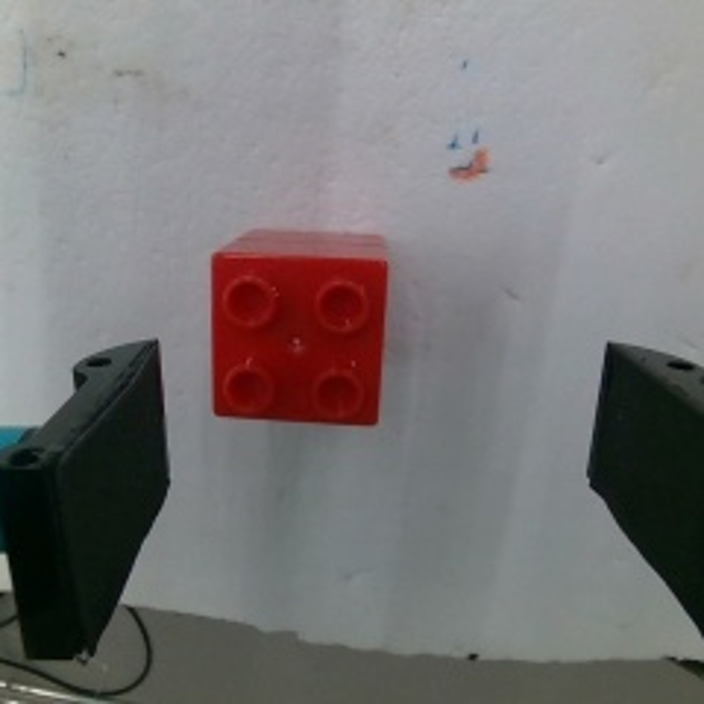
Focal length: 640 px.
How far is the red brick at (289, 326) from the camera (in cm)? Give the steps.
Physical size ≈ 3.1 cm
Endpoints: (212, 323), (382, 330)
Size in the image = √((382 − 212)² + (330 − 323)²) = 170 px
Depth = focal length × physical size ÷ size in the image = 640 × 3.1 ÷ 170 = 11.7 cm
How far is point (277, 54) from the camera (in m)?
0.138
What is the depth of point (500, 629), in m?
0.173
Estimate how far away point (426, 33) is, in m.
0.135
